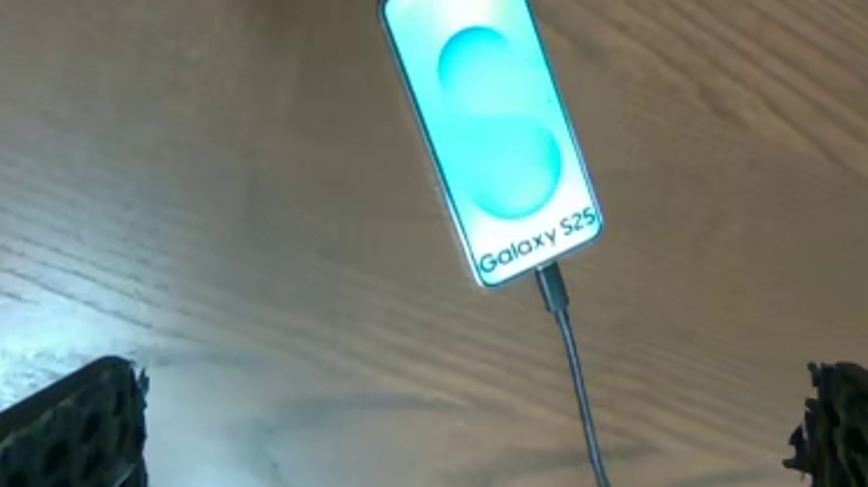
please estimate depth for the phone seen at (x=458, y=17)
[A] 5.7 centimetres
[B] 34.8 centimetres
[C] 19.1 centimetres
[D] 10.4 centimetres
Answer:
B
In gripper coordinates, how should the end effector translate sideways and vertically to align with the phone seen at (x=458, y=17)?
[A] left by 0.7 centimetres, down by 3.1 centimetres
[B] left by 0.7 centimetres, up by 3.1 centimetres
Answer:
A
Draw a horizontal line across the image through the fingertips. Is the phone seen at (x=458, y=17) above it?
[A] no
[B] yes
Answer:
B
